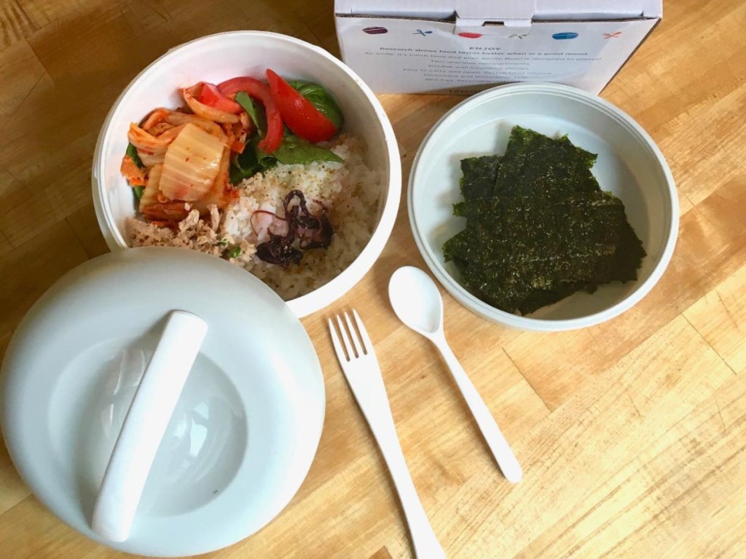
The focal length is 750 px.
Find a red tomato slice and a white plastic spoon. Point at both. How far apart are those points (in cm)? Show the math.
Red tomato slice: at (269, 108), depth ≈ 42.5 cm
White plastic spoon: at (429, 324), depth ≈ 42.5 cm
Difference in the image plane ≈ 15.2 cm
Depth difference = 42.5 − 42.5 = 0.0 cm
Straight-line distance = √(difference in the image plane² + depth difference²) = √(15.2² + 0.0²) = 15.2 cm
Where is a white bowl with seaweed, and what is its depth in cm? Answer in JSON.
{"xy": [541, 207], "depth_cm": 45.2}
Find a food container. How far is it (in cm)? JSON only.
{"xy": [226, 67], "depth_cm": 41.9}
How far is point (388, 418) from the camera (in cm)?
41.2
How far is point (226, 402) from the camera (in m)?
0.33
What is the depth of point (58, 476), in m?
0.34
